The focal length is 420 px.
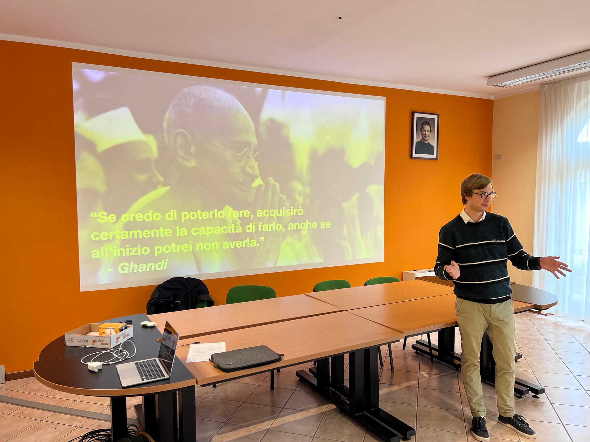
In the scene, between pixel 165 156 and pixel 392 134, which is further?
pixel 392 134

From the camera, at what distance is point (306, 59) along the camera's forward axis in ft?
14.9

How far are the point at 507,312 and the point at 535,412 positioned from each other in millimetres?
928

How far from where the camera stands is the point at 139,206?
4.30m

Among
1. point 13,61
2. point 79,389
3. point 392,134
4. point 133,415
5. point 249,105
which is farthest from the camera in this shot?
point 392,134

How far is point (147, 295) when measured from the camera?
4.40m

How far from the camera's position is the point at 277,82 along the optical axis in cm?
495

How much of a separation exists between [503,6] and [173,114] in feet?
10.3

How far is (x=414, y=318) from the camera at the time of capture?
119 inches

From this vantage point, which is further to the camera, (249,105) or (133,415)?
(249,105)

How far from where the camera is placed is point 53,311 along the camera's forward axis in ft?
13.2

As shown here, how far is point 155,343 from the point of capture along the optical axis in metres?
2.54

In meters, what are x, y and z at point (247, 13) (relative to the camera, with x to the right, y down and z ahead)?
(-0.38, -1.63, 3.33)

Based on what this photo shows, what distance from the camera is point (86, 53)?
4.02 metres

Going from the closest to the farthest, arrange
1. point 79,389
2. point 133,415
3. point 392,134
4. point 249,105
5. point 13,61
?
1. point 79,389
2. point 133,415
3. point 13,61
4. point 249,105
5. point 392,134

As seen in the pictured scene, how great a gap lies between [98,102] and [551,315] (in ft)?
19.8

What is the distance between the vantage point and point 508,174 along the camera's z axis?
20.7 ft

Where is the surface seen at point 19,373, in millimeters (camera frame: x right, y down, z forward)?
(-2558, 1416, 3926)

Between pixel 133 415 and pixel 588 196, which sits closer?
pixel 133 415

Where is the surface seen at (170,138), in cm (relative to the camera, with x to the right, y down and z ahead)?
(-130, -86, 443)

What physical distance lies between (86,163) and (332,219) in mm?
2874

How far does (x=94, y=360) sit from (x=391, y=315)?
1979 millimetres

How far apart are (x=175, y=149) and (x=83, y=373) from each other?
2809 millimetres
